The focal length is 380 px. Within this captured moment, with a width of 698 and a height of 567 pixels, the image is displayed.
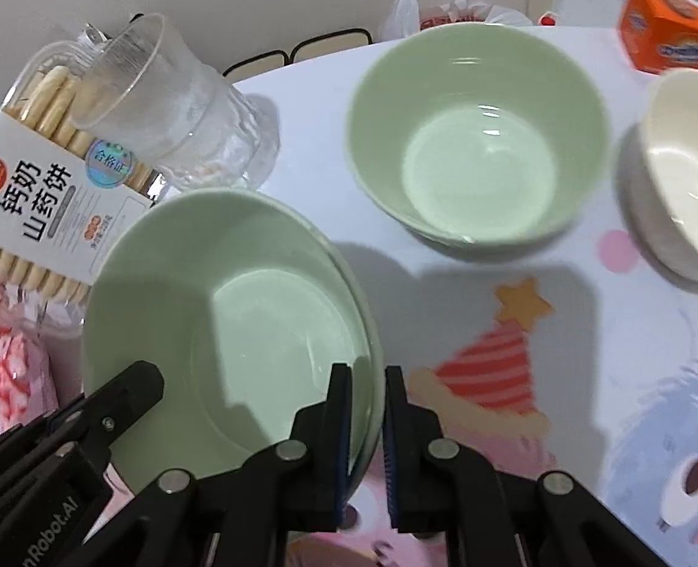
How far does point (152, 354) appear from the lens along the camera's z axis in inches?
5.62

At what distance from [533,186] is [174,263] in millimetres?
181

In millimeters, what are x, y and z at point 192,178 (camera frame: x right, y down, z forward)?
(-96, -64, 211)

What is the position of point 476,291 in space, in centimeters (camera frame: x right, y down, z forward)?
(6.5, 0.4, 18.5)

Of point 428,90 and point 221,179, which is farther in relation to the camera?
point 221,179

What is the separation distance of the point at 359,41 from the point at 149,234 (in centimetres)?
88.9

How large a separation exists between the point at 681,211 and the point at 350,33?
2.947 feet

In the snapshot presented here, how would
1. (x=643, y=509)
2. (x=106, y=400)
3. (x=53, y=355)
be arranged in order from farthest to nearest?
(x=53, y=355) > (x=643, y=509) > (x=106, y=400)

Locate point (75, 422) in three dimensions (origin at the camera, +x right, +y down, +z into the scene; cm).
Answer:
(-9.2, 4.6, 9.6)

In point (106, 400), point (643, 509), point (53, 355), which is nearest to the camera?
point (106, 400)

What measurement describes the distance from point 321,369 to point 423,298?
0.07 meters

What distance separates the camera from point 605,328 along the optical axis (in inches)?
6.28

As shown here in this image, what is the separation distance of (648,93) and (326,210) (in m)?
0.23

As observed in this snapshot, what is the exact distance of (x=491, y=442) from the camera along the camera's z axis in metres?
0.17

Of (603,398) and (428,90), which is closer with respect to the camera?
(603,398)

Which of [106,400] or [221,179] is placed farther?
[221,179]

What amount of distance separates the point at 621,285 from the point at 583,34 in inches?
7.21

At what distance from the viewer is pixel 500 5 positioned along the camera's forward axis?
682mm

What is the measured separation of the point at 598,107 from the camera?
0.12 metres

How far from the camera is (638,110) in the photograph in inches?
6.60

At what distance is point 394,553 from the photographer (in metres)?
0.17

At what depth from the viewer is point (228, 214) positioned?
0.400 feet

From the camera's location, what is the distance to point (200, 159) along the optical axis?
198 mm
